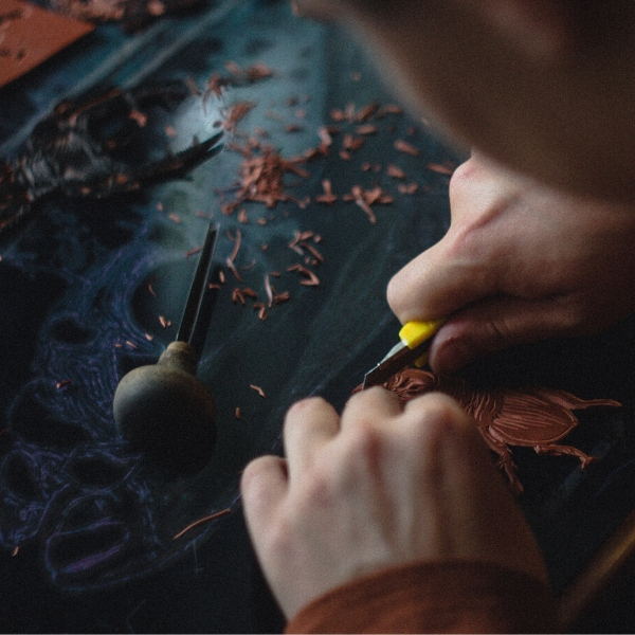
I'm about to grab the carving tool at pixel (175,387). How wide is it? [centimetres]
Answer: 3.2
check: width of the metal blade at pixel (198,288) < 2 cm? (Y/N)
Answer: Y
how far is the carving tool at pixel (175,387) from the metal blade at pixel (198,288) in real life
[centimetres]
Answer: 7.9
